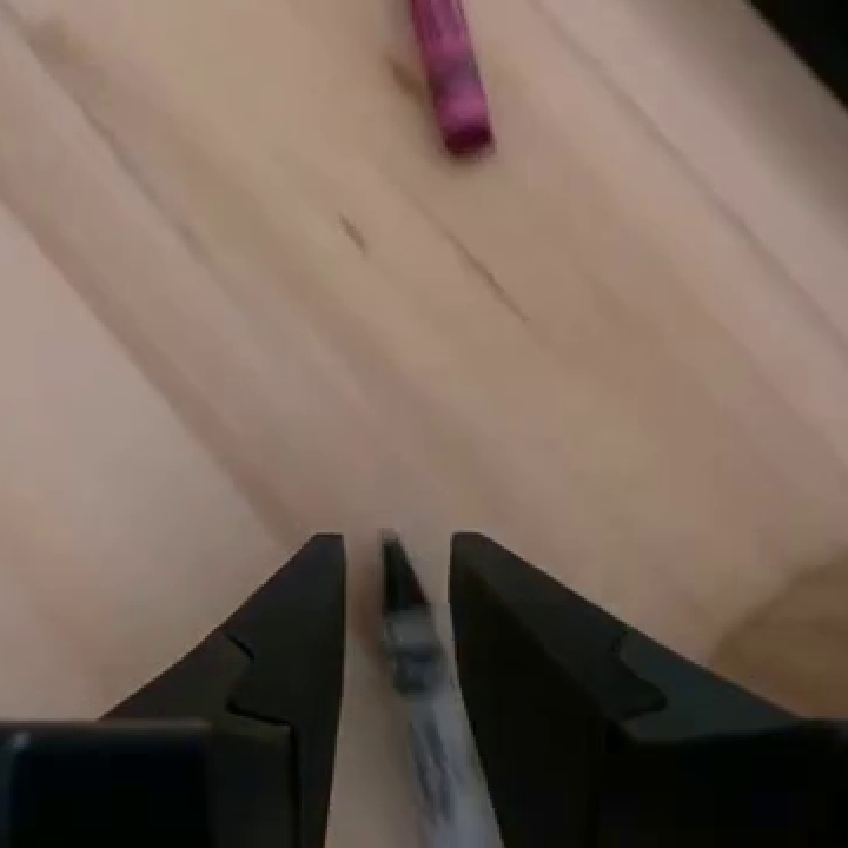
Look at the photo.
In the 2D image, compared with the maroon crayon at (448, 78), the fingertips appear lower.
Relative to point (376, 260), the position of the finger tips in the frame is lower.
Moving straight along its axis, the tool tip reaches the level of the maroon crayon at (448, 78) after 4.2cm.
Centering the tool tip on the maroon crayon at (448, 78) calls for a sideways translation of 0.8cm to the right.
